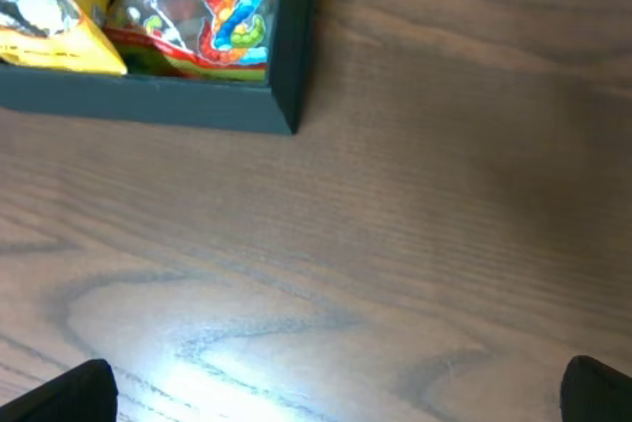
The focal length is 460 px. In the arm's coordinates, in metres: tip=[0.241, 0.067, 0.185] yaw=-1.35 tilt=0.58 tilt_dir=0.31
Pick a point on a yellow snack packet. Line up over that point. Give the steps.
Yellow snack packet: pixel (19, 16)
Where the gripper would land: (352, 329)
Offset right in the image ≈ -0.174 m
Offset up in the image ≈ 0.165 m
Image right, in the arm's axes = (cos(yaw), sin(yaw)) = (cos(-1.35), sin(-1.35)) = (0.219, -0.976)
Image up, in the arm's axes = (-sin(yaw), cos(yaw)) = (0.976, 0.219)
Move = offset right × image right + offset up × image up = -0.174 × (0.219, -0.976) + 0.165 × (0.976, 0.219) = (0.123, 0.206) m
Target = tip + move = (0.241, 0.067) + (0.123, 0.206) = (0.364, 0.273) m
Distance to move = √(0.123² + 0.206²) = 0.240 m
Lined up to begin with (within 0.02 m)? 0.240 ≥ 0.02, so no
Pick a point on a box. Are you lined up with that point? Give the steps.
Box: pixel (230, 105)
Where the gripper would land: (352, 329)
Offset right in the image ≈ -0.067 m
Offset up in the image ≈ 0.124 m
Image right, in the arm's axes = (cos(yaw), sin(yaw)) = (cos(-1.35), sin(-1.35)) = (0.219, -0.976)
Image up, in the arm's axes = (-sin(yaw), cos(yaw)) = (0.976, 0.219)
Move = offset right × image right + offset up × image up = -0.067 × (0.219, -0.976) + 0.124 × (0.976, 0.219) = (0.106, 0.093) m
Target = tip + move = (0.241, 0.067) + (0.106, 0.093) = (0.347, 0.160) m
Distance to move = √(0.106² + 0.093²) = 0.141 m
Lined up (within 0.02 m)? 0.141 ≥ 0.02, so no
